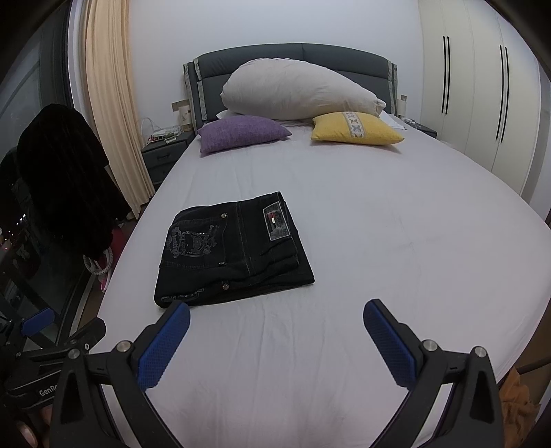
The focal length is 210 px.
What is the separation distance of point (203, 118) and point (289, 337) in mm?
1883

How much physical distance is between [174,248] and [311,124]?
116.3 centimetres

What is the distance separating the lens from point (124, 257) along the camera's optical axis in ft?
1.323

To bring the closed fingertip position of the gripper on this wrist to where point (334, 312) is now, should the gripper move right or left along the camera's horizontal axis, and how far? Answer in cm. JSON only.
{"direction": "right", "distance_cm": 8.9}

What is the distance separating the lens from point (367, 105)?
1.085 m

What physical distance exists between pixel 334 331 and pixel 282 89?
134.7 cm

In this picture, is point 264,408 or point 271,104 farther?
point 271,104

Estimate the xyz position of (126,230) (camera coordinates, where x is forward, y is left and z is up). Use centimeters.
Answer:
(152.0, 130.5, 6.9)

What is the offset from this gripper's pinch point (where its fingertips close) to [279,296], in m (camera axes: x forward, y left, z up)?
(0.192, -0.005, -0.054)

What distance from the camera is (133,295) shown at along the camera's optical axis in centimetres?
32.6

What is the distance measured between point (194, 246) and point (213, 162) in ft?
1.780

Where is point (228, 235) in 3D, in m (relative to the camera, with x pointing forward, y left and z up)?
(0.376, 0.084, 0.005)

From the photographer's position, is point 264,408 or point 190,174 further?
point 190,174

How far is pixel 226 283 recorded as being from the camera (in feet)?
1.026

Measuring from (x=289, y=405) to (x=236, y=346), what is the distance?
0.359 ft

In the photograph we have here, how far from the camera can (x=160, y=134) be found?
1.535 metres

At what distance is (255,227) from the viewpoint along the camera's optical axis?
382 millimetres

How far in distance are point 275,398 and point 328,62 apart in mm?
2382

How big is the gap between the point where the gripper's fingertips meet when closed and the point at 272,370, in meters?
0.173

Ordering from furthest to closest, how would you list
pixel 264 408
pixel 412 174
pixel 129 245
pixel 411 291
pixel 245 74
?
pixel 245 74, pixel 412 174, pixel 129 245, pixel 411 291, pixel 264 408

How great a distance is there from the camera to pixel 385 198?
512 mm

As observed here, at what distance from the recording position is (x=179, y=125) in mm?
1631

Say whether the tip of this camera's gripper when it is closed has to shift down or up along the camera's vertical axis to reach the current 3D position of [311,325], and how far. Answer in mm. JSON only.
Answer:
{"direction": "down", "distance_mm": 88}

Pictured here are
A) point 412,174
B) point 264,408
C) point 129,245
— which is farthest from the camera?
point 412,174

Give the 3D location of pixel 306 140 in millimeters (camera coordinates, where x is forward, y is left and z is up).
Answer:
(910, -149, 464)

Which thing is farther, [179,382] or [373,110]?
[373,110]

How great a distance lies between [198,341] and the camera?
10.45 inches
